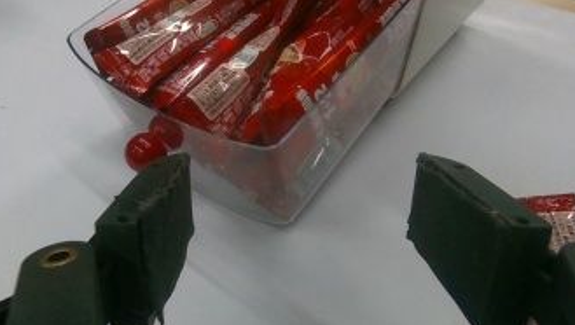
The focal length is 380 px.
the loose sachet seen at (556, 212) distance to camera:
0.169m
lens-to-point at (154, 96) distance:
0.177m
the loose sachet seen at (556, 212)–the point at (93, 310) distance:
0.185m
